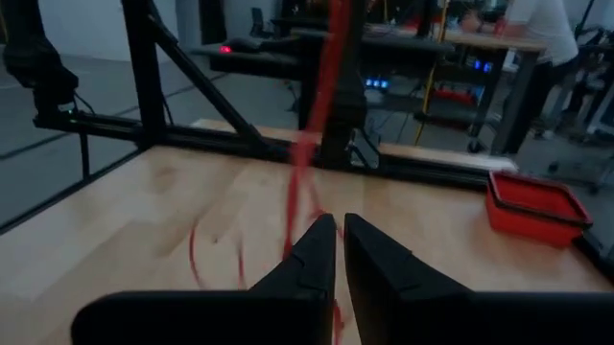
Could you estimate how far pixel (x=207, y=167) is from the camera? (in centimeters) 54.5 centimeters
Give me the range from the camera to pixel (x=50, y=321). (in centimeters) 27.0 centimeters
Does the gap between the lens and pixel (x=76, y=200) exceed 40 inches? no
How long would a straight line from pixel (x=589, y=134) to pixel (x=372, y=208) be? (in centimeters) 278.3 centimeters
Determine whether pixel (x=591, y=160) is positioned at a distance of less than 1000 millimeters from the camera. no
